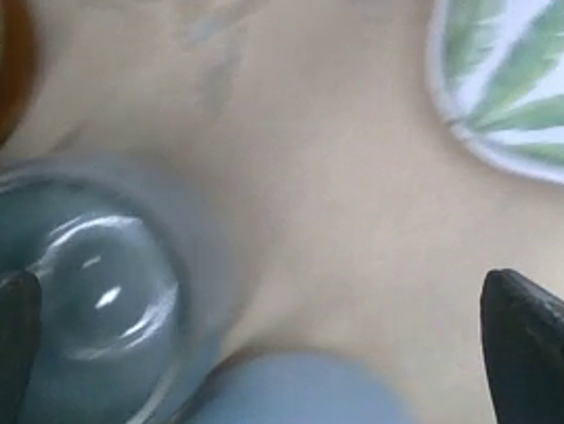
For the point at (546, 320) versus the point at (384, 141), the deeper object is the point at (384, 141).
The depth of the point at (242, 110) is 321 mm.
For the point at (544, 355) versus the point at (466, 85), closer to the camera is the point at (544, 355).
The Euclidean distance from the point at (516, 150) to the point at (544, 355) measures 216 mm.
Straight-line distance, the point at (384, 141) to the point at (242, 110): 58 mm.
